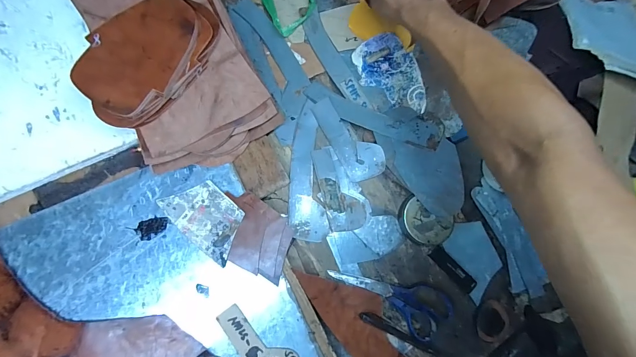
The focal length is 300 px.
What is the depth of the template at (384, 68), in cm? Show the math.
Edges: (390, 32), (418, 114)
Actual size across the line of sight: about 13.9 cm
Size in the image = sqrt((418 - 390)^2 + (114 - 32)^2) = 87 px
Depth = focal length * actual size / size in the image = 300 * 13.9 / 87 = 47.9 cm
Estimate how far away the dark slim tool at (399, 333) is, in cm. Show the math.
Edges: (360, 313), (434, 351)
Actual size across the line of sight: about 11.5 cm
Size in the image = sqrt((434 - 360)^2 + (351 - 313)^2) = 83 px
Depth = focal length * actual size / size in the image = 300 * 11.5 / 83 = 41.6 cm
